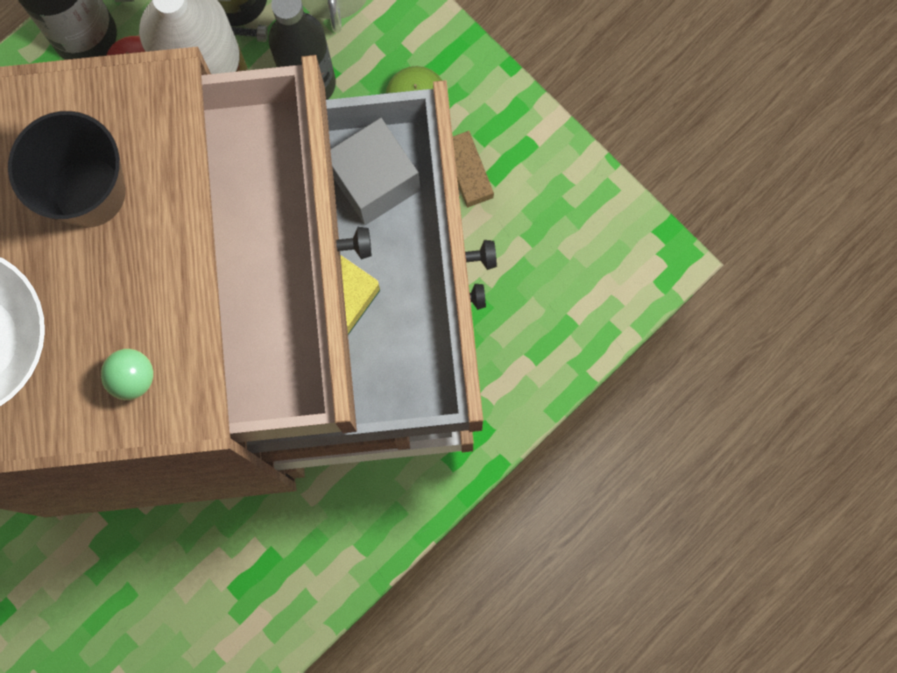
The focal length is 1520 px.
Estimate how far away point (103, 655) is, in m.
1.629
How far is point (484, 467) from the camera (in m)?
1.659
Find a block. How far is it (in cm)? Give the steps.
Location: (374, 171)
Edge pixels: (351, 137), (395, 205)
Size in the image = √((395 - 351)² + (205 - 137)²) = 81 px
Actual size ≈ 7.6 cm
Depth = focal length × actual size / size in the image = 1520 × 7.6 / 81 = 142.6 cm
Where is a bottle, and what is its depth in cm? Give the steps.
Location: (300, 40)
Edge pixels: (272, 56), (327, 43)
Size in the image = √((327 - 272)² + (56 - 43)²) = 57 px
Actual size ≈ 5.9 cm
Depth = focal length × actual size / size in the image = 1520 × 5.9 / 57 = 157.3 cm
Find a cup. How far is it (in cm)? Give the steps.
Location: (67, 169)
Edge pixels: (10, 149), (124, 182)
Size in the image = √((124 - 10)² + (182 - 149)²) = 119 px
Actual size ≈ 8.9 cm
Depth = focal length × actual size / size in the image = 1520 × 8.9 / 119 = 113.7 cm
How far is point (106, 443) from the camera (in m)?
1.188
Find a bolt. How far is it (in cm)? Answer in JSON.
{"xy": [253, 32], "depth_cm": 173.4}
